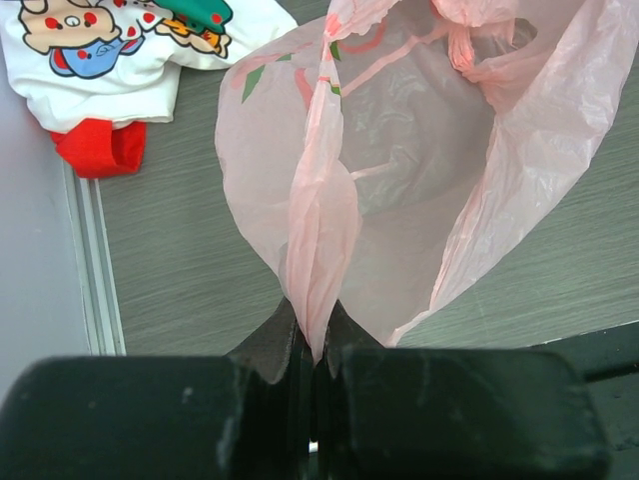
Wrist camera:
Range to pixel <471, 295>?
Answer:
The depth of pixel <471, 295> is 379 mm.
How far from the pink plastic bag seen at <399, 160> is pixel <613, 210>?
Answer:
Pixel <613, 210> and the pink plastic bag seen at <399, 160> sit about 210 mm from each other.
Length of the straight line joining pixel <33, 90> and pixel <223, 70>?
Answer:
Pixel <33, 90> and pixel <223, 70> are 200 mm apart.
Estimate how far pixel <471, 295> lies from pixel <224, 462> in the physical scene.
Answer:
Taking depth into account, pixel <224, 462> and pixel <471, 295> are 383 mm apart.
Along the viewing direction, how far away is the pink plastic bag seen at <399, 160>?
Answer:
The distance from the camera to the pink plastic bag seen at <399, 160> comes out to 390 mm.
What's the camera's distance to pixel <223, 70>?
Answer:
Pixel <223, 70> has a depth from the camera of 437 mm.
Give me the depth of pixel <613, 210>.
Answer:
Pixel <613, 210> is at a depth of 373 mm.
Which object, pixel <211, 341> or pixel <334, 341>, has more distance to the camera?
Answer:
Of the pair pixel <211, 341> and pixel <334, 341>, the one farther out is pixel <211, 341>.
